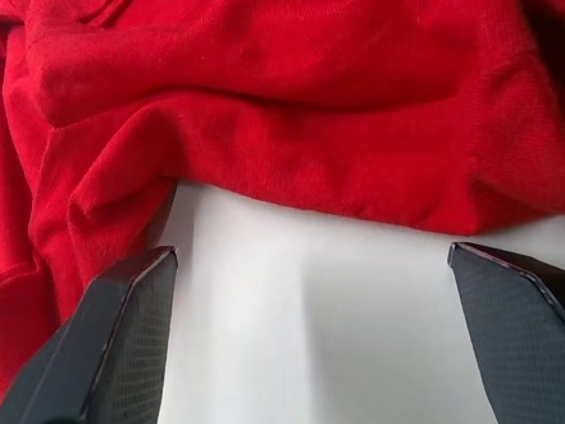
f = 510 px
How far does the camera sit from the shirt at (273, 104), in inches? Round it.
Around 5 inches
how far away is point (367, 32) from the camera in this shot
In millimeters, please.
Around 107 millimeters
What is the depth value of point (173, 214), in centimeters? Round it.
Around 15 centimeters
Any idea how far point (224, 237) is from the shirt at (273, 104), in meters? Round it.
Around 0.04 meters
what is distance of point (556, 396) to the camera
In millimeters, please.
Around 68 millimeters
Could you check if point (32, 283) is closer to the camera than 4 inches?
No
